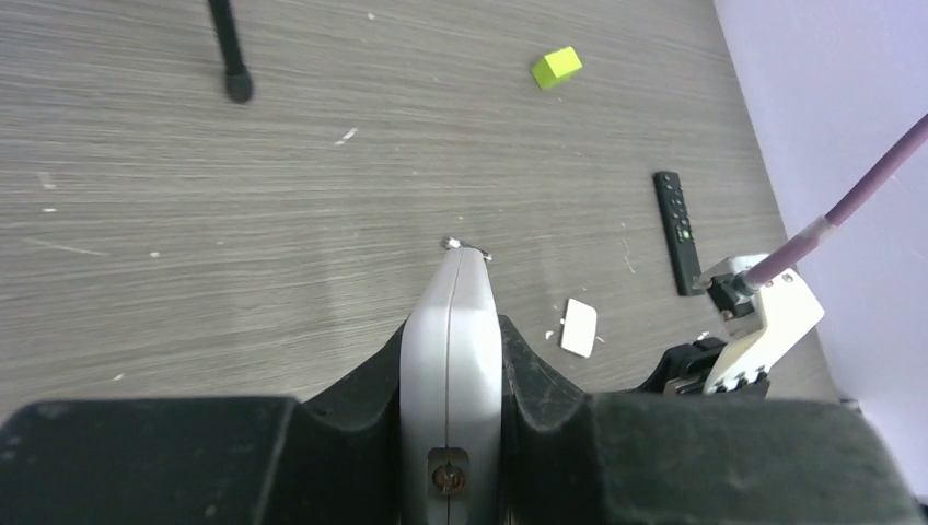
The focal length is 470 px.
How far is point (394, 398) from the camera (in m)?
0.079
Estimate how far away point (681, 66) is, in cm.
67.3
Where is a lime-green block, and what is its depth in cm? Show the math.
Pixel: (556, 67)
Edge pixels: (534, 78), (577, 56)
Apparent size = sqrt((577 - 534)^2 + (78 - 56)^2) = 48 px
Actual size: about 5.2 cm
Distance = focal length * actual size / apparent size = 470 * 5.2 / 48 = 50.9 cm
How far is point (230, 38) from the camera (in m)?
0.291
